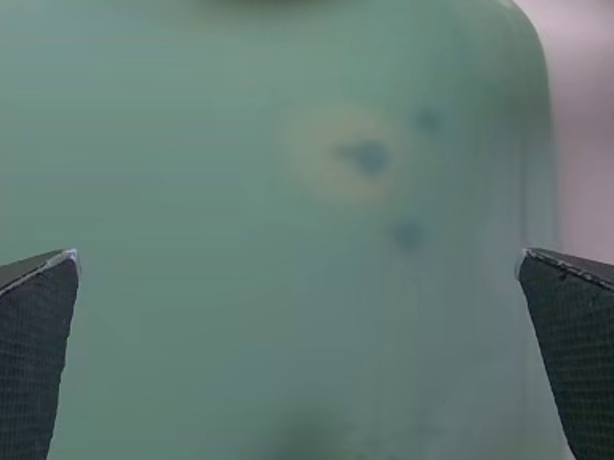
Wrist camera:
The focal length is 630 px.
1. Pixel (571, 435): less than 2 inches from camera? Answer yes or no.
No
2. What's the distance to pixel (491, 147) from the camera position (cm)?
The depth is 20.6 centimetres.
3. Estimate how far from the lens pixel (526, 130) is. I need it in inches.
It's roughly 8.5 inches from the lens.
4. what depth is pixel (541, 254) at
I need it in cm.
Its depth is about 10.0 centimetres.
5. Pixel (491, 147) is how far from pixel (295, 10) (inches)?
That's roughly 3.7 inches.
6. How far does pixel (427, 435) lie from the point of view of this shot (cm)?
Close to 13.2 centimetres.
